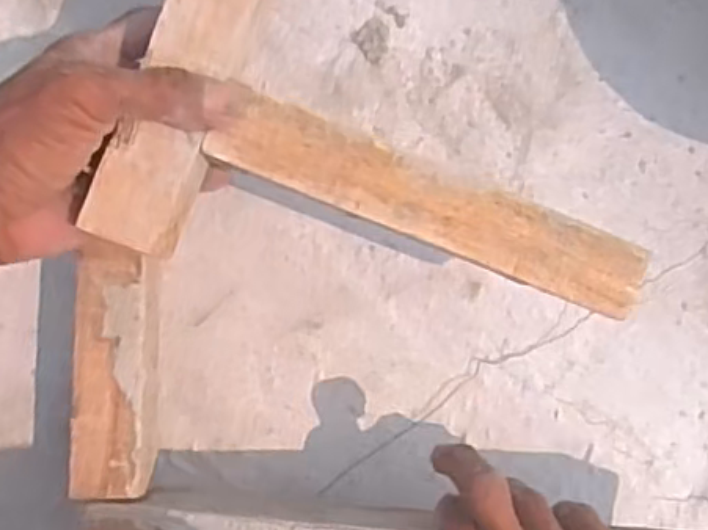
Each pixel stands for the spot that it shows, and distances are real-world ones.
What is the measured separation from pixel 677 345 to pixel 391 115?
223 mm

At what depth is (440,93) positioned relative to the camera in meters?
0.545

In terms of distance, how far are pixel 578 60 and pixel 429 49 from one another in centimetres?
9.5

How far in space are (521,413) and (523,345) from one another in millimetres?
40

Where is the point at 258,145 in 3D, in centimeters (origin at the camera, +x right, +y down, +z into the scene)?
(-4.0, -5.0, 37.4)

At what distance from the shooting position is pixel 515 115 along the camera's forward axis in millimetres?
547

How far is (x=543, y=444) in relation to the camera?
1.730ft

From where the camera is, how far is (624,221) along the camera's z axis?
54.3cm

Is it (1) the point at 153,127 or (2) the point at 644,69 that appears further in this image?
(2) the point at 644,69

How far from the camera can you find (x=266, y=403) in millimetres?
524

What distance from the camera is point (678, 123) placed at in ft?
1.914

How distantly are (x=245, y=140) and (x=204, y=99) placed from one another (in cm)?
2.4

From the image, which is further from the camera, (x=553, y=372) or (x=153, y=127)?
(x=553, y=372)

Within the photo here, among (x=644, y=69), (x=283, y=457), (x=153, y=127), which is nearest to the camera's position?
(x=153, y=127)

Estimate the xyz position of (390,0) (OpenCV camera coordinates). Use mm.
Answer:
(22, -162, 548)

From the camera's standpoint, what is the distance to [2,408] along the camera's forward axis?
535mm

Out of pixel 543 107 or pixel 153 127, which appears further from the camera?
pixel 543 107

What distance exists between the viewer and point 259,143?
37.4 cm

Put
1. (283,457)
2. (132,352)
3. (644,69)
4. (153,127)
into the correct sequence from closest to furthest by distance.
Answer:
(153,127) < (132,352) < (283,457) < (644,69)

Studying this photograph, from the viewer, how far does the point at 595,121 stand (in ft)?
1.807

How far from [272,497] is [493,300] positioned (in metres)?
0.172

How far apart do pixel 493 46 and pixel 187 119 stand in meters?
0.254

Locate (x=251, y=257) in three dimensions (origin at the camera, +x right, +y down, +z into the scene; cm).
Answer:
(-6.0, -0.4, 53.2)
